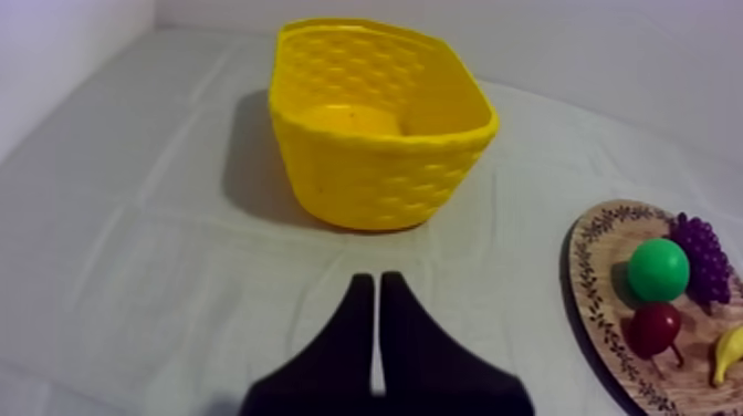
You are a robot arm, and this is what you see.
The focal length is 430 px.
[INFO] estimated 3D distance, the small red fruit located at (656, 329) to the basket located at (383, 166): 28 cm
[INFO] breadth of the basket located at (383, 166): 18 cm
